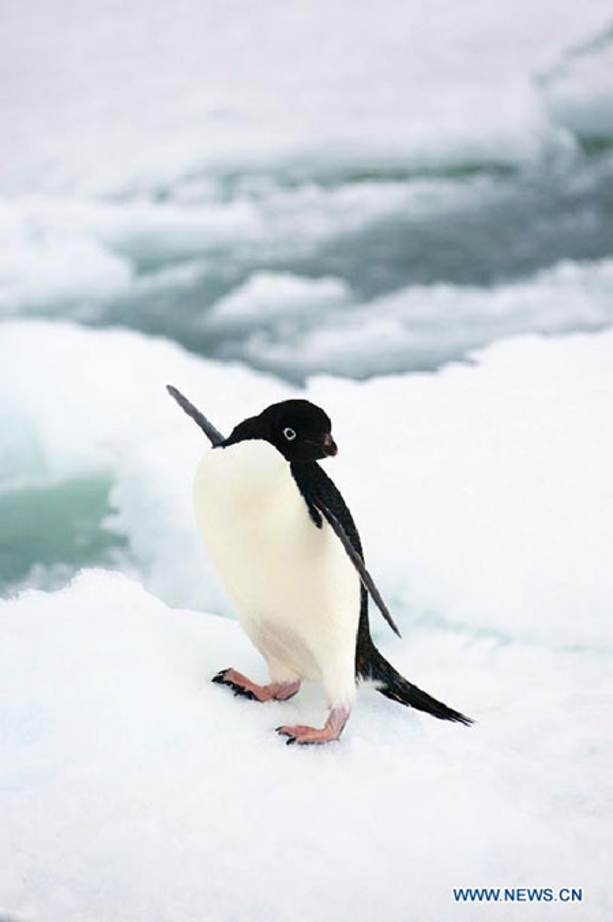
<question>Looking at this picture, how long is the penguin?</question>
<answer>around 0.66 m</answer>
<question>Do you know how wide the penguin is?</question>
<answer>around 0.24 m</answer>
